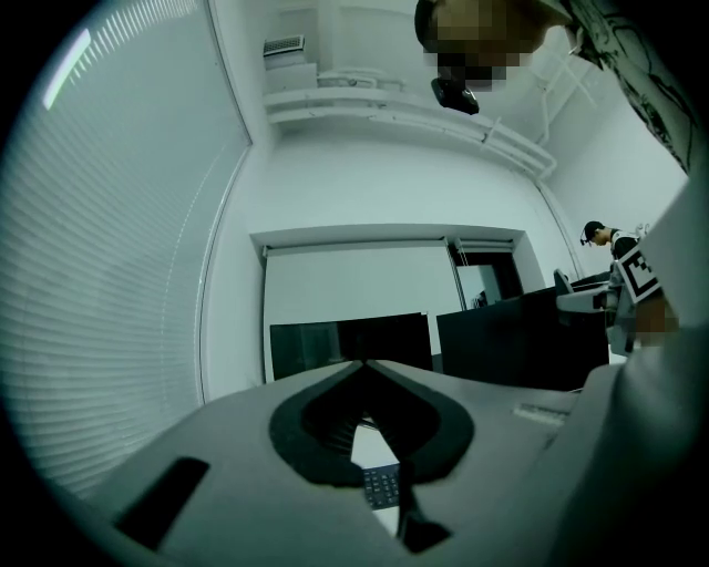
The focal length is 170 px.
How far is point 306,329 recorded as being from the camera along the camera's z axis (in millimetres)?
590

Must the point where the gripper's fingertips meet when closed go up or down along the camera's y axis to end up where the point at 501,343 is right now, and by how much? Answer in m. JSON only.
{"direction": "down", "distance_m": 0.134}

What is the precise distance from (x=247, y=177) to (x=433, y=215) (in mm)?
1217

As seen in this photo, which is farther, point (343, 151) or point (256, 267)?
point (343, 151)

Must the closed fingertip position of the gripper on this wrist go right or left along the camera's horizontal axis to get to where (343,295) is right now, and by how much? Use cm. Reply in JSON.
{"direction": "left", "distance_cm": 8.6}

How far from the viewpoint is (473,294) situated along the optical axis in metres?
1.201

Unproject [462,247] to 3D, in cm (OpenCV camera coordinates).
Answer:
(82.2, -26.5, 116.8)

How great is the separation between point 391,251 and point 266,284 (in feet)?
2.722

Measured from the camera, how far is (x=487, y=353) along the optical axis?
414 millimetres

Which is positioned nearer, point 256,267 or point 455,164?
point 256,267

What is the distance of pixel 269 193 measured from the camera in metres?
1.013

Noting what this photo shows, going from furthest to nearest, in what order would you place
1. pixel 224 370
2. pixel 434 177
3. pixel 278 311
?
pixel 434 177 → pixel 278 311 → pixel 224 370

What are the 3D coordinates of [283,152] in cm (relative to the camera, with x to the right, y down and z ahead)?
(-65.5, -114.4, 119.1)

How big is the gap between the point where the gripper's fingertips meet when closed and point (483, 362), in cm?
53.1

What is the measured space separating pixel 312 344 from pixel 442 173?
1589mm

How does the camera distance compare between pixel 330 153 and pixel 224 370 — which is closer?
pixel 224 370

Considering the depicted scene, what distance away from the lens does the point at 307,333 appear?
58.6 cm

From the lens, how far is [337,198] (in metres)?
1.012

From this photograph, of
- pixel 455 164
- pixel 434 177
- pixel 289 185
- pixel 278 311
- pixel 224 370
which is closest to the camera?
pixel 224 370

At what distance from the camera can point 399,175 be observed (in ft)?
3.708

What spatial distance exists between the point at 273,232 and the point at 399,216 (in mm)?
776

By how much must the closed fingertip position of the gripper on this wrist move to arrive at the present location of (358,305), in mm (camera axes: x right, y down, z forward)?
(-1, 86, 857)

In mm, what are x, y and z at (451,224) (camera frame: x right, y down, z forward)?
(632, -384, 1004)

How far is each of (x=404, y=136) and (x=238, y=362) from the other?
2302 millimetres

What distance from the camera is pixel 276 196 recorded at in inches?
39.48

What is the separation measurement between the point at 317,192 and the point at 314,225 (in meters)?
0.289

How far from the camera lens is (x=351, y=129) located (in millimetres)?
1368
